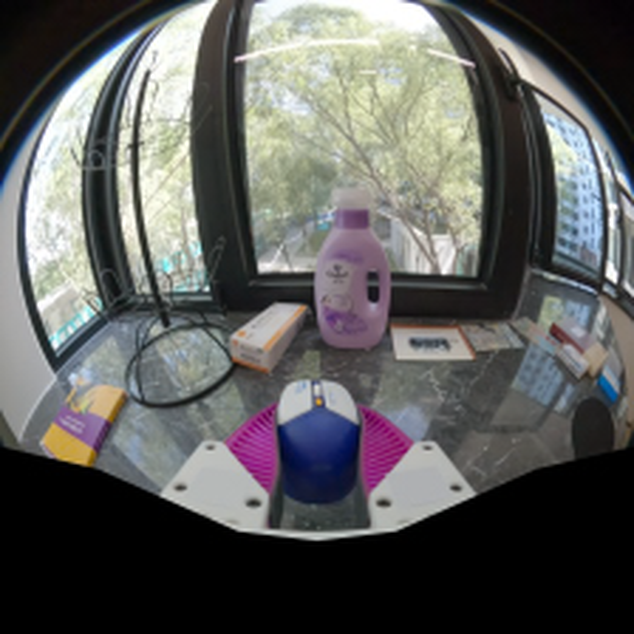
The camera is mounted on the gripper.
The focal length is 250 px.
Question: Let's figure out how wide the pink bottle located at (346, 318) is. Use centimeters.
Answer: I'd put it at 11.5cm.

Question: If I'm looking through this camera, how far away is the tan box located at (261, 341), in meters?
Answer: 0.389m, roughly.

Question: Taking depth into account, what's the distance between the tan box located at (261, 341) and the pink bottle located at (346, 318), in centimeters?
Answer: It's about 14.5cm.

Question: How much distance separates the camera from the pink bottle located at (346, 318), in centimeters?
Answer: I'd estimate 41.5cm.

